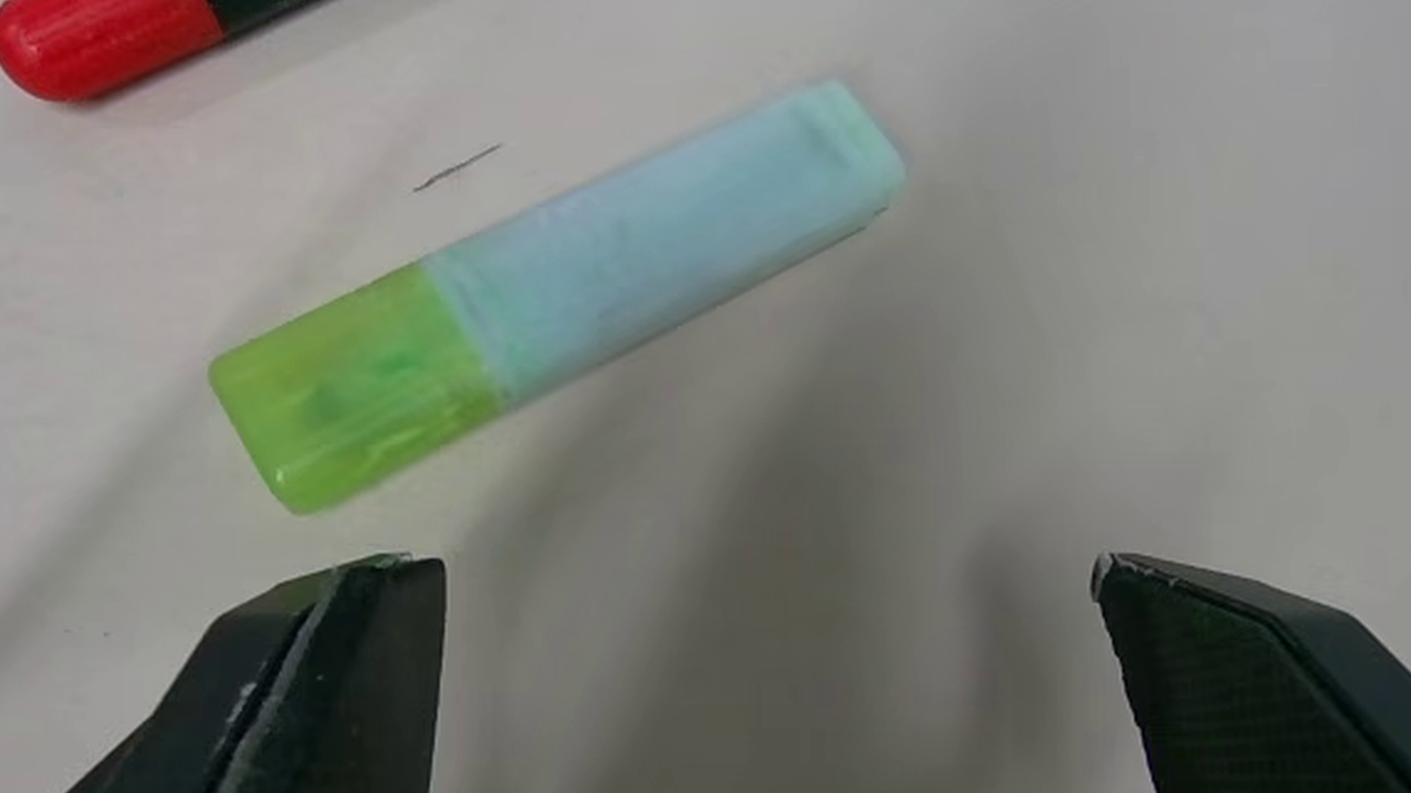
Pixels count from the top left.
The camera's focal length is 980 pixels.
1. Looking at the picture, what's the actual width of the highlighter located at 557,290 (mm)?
The highlighter located at 557,290: about 24 mm.
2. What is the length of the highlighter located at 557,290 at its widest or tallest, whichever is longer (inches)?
4 in or so.
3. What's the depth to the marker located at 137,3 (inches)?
Somewhere near 6 in.
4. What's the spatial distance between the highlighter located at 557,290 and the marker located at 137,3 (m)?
Best guess: 0.08 m.
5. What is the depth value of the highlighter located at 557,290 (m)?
The highlighter located at 557,290 sits about 0.14 m away.
